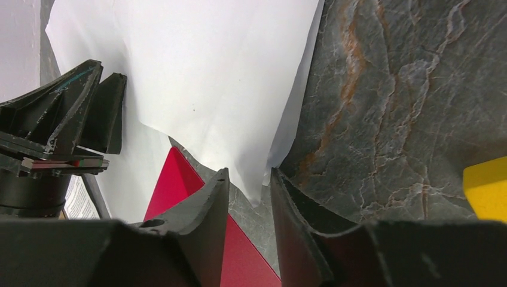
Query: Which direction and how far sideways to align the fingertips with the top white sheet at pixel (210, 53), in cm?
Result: left by 3 cm
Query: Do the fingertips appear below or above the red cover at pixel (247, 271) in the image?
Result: above
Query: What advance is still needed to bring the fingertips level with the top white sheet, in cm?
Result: 7 cm
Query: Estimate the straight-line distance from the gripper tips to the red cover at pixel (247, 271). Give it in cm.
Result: 9 cm
